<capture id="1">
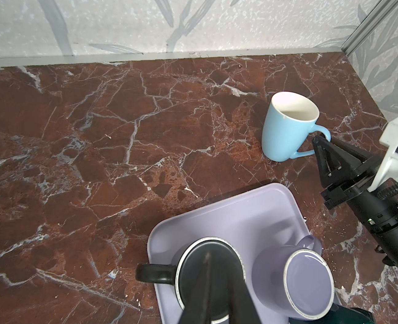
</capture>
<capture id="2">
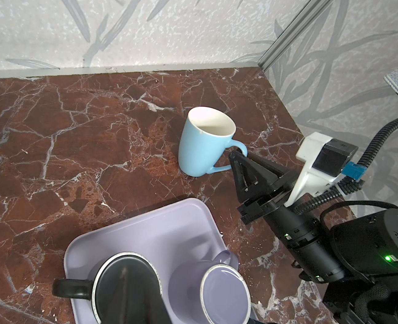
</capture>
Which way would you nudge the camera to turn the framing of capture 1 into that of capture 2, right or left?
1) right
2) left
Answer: 1)
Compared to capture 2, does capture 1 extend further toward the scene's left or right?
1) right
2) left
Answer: 2)
